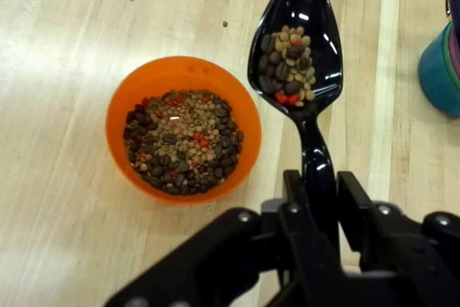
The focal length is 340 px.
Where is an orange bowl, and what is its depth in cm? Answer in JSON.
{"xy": [177, 73], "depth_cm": 28.6}
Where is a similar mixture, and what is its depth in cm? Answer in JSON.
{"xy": [287, 79], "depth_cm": 17.1}
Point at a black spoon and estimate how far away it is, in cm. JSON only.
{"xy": [297, 8], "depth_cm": 16.8}
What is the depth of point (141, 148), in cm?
27.9
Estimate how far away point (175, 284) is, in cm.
8.6
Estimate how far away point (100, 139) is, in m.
0.284
